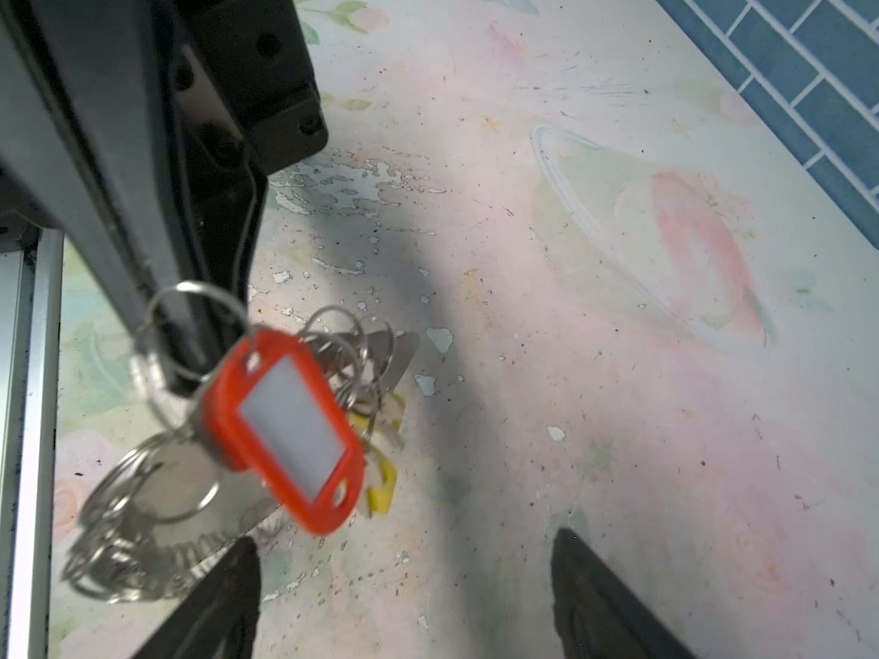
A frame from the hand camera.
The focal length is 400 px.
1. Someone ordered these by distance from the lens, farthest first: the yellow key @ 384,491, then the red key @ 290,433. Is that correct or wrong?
Correct
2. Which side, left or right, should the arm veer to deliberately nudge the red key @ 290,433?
Left
